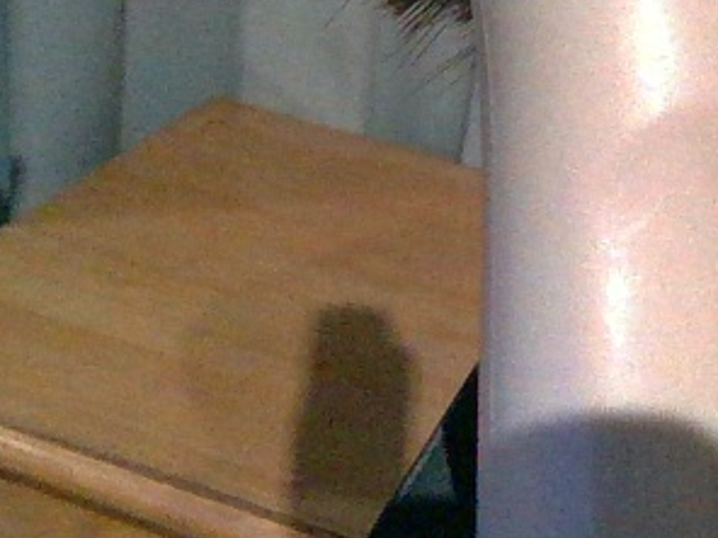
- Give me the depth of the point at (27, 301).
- roughly 59.1 cm
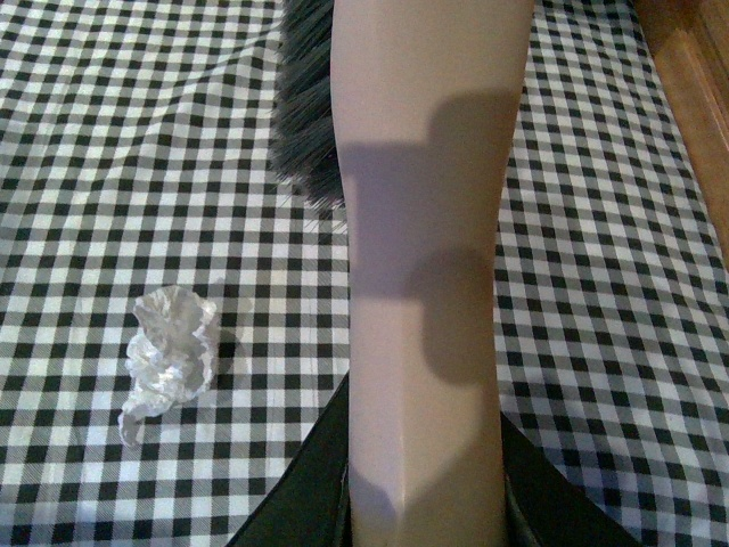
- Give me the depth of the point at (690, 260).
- roughly 34.7 cm
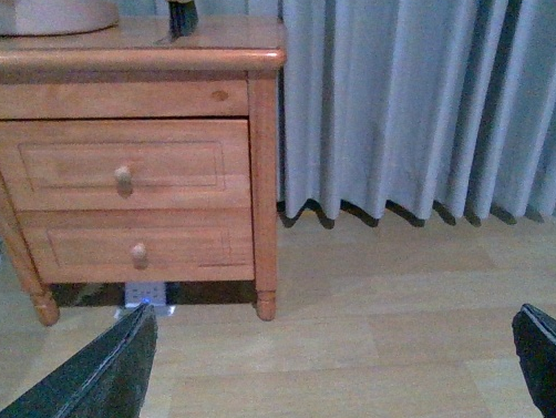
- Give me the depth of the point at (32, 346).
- roughly 83.8 cm
